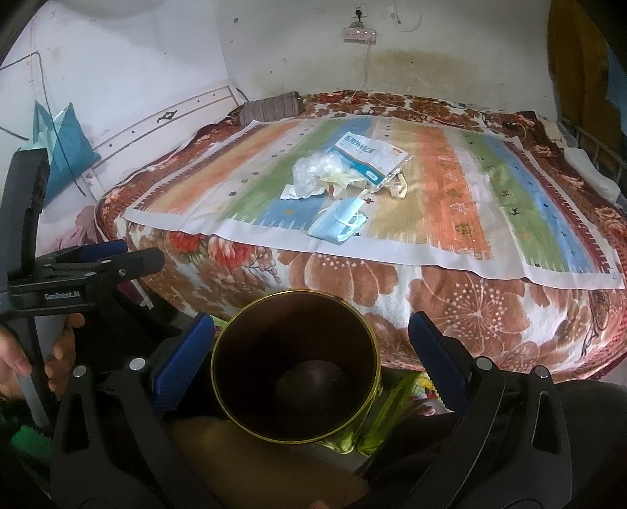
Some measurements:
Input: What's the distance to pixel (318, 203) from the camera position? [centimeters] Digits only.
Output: 47.6
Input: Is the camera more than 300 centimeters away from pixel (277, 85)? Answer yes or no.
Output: no
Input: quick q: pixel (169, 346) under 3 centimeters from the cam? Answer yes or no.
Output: no
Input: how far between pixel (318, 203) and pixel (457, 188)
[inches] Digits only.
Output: 12.9
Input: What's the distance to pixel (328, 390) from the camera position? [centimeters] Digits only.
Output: 47.9
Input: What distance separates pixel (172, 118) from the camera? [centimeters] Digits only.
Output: 105.4
